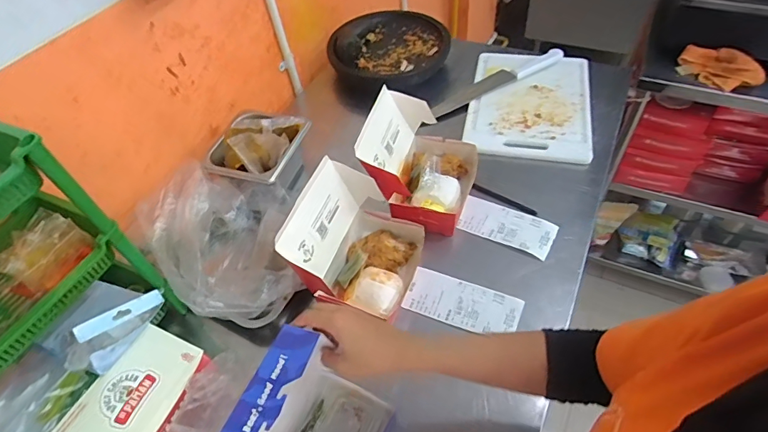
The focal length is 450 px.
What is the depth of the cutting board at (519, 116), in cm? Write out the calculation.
Opposite edges: (467, 112), (591, 112)
Actual size ≈ 27.2 cm
Size in the image = 591 − 467 = 124 px
Distance = focal length × actual size / size in the image = 450 × 27.2 / 124 = 98.7 cm
